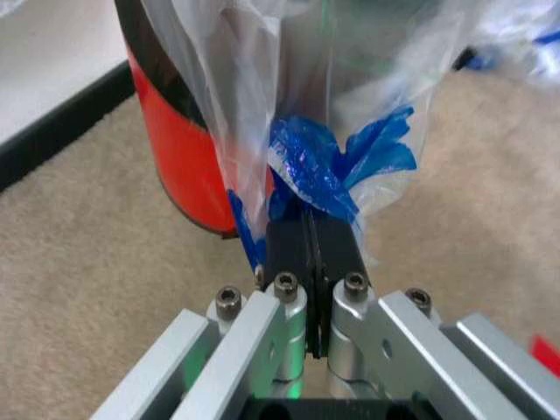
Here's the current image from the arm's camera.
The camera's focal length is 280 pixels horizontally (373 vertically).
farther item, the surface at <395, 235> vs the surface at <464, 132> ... the surface at <464, 132>
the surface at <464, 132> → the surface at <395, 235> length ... 24 cm
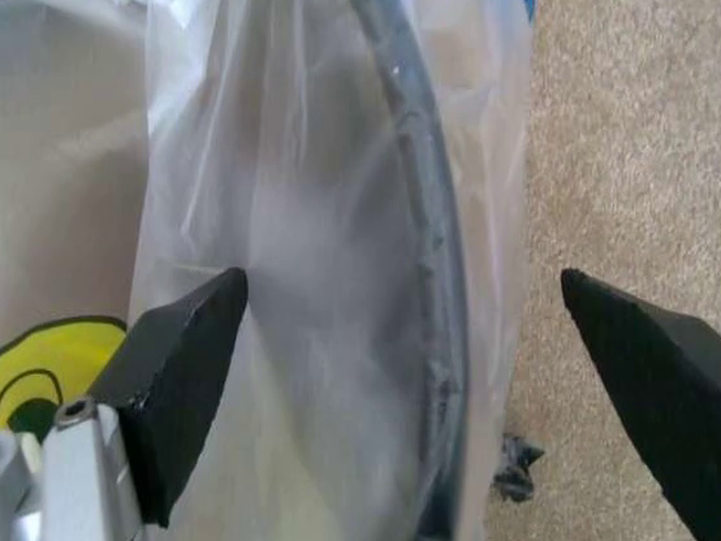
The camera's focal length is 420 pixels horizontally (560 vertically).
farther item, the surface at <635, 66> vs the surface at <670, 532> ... the surface at <635, 66>
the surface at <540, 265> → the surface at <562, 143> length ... 8 cm
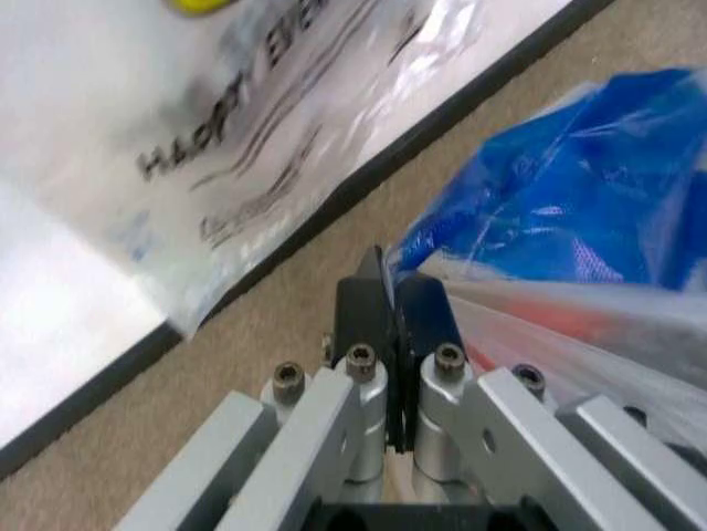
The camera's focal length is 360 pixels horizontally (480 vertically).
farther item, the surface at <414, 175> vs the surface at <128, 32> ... the surface at <414, 175>
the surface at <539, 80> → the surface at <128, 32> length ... 52 cm
